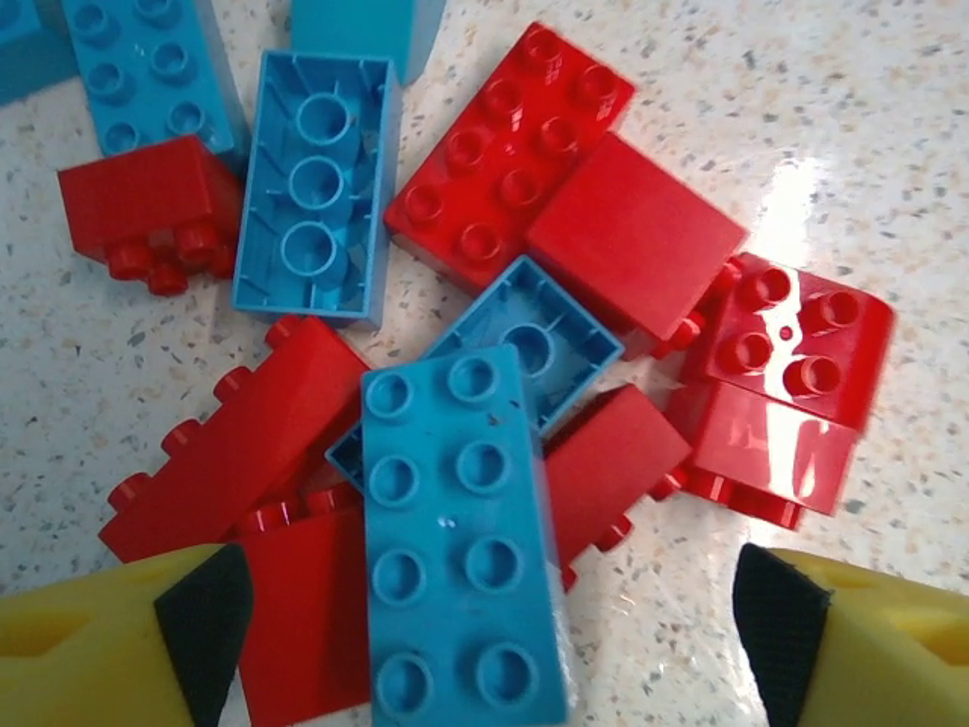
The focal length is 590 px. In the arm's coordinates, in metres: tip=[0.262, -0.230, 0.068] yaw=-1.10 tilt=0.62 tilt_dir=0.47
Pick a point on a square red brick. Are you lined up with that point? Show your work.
Square red brick: pixel (788, 356)
Going straight down, the gripper lands at: (492, 578)
Error right in the image ~ 0.068 m
Error up in the image ~ 0.041 m
Image right, in the arm's axes = (cos(yaw), sin(yaw)) = (cos(-1.10), sin(-1.10)) = (0.454, -0.891)
Image up, in the arm's axes = (-sin(yaw), cos(yaw)) = (0.891, 0.454)
Move = error right * image right + error up * image up = 0.068 * (0.454, -0.891) + 0.041 * (0.891, 0.454) = (0.067, -0.042) m
Goal = tip + move = (0.262, -0.230) + (0.067, -0.042) = (0.329, -0.272) m
Length of the move = sqrt(0.067**2 + (-0.042)**2) = 0.079 m
Lined up (within 0.02 m)? 0.079 >= 0.02, so no
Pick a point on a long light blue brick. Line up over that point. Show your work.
Long light blue brick: pixel (456, 547)
Going straight down, the gripper lands at: (492, 578)
Error right in the image ~ -0.006 m
Error up in the image ~ 0.004 m
Image right, in the arm's axes = (cos(yaw), sin(yaw)) = (cos(-1.10), sin(-1.10)) = (0.454, -0.891)
Image up, in the arm's axes = (-sin(yaw), cos(yaw)) = (0.891, 0.454)
Move = error right * image right + error up * image up = -0.006 * (0.454, -0.891) + 0.004 * (0.891, 0.454) = (0.001, 0.007) m
Goal = tip + move = (0.262, -0.230) + (0.001, 0.007) = (0.263, -0.223) m
Length of the move = sqrt(0.001**2 + 0.007**2) = 0.007 m
Already lined up (within 0.02 m)? 0.007 < 0.02, so yes
